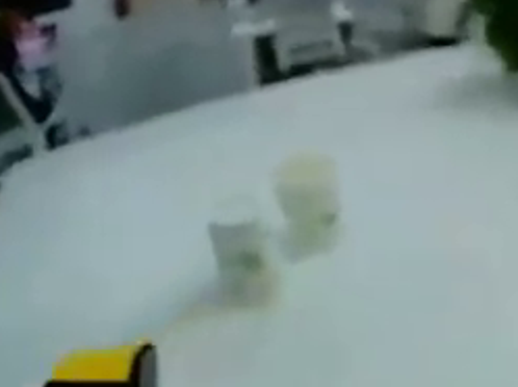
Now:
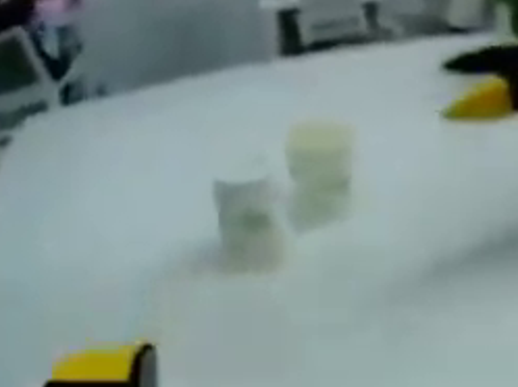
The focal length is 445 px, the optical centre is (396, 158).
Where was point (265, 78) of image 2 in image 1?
[247, 107]
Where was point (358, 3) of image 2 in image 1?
[332, 23]
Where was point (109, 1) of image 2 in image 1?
[87, 39]
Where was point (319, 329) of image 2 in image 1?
[324, 360]
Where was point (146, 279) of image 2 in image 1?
[150, 323]
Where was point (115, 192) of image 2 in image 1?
[109, 236]
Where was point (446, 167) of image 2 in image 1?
[433, 187]
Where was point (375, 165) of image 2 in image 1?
[363, 191]
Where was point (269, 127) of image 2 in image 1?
[255, 160]
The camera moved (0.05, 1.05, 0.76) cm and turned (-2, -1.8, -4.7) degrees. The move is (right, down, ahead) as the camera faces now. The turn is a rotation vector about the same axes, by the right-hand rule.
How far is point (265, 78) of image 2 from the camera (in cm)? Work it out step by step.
Match in image 1: (247, 107)
Lens distortion: too large to triangulate
Depth by eye ≈ 97.3 cm
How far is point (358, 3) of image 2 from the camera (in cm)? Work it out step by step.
Match in image 1: (332, 23)
Lens distortion: too large to triangulate
Depth by eye ≈ 299.6 cm
